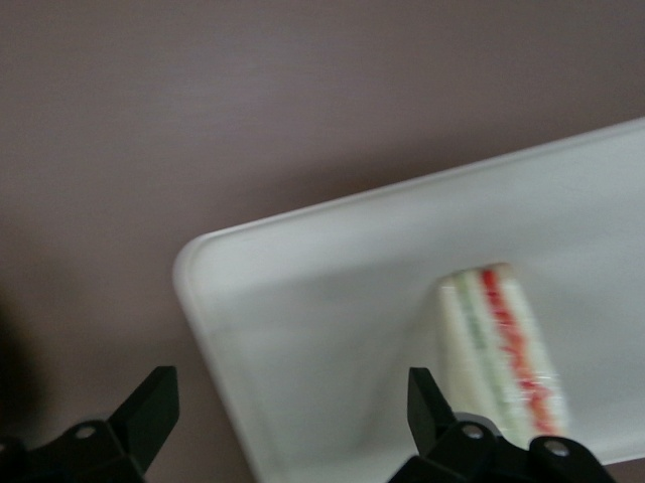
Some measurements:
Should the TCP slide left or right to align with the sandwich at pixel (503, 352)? right
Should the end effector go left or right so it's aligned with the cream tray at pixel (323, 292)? right
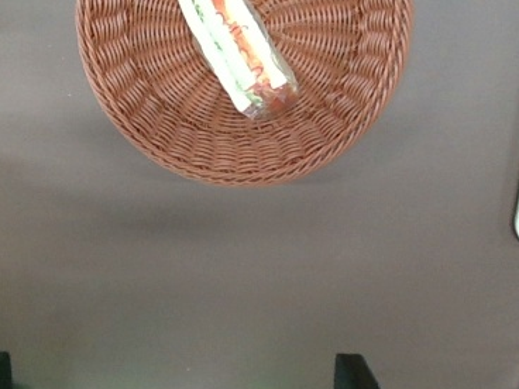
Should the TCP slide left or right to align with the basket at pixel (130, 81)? left
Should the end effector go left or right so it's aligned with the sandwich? right
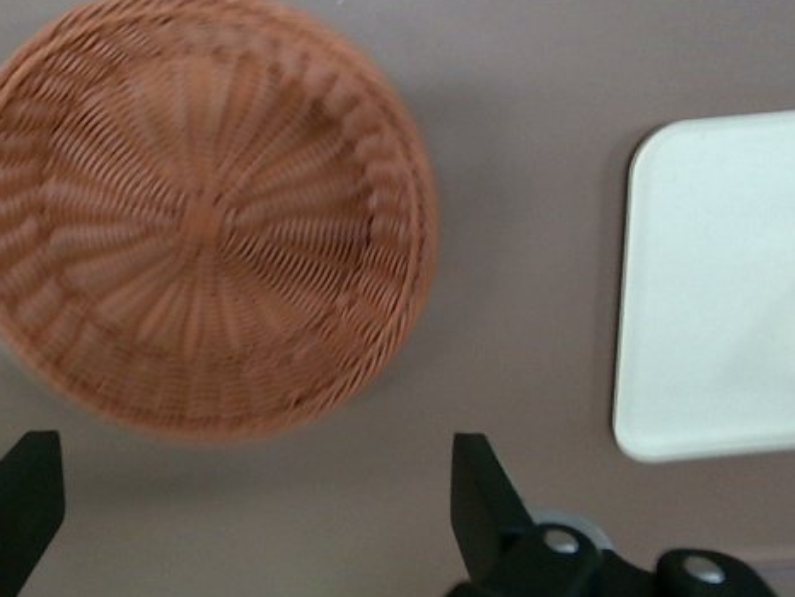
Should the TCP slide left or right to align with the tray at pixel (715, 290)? right
